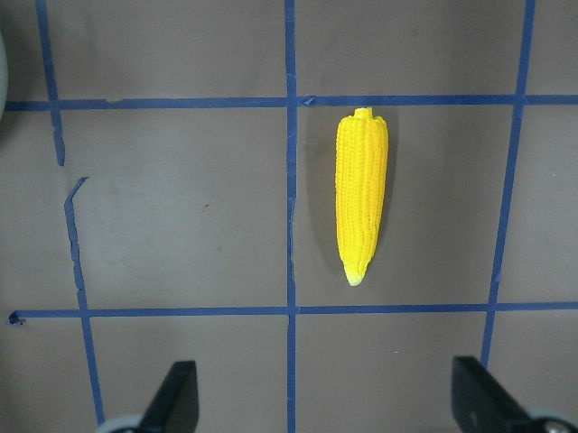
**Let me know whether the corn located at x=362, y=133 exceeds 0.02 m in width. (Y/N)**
Y

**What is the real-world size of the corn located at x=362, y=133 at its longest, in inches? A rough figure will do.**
7 in

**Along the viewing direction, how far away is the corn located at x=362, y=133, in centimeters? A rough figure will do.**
39 cm

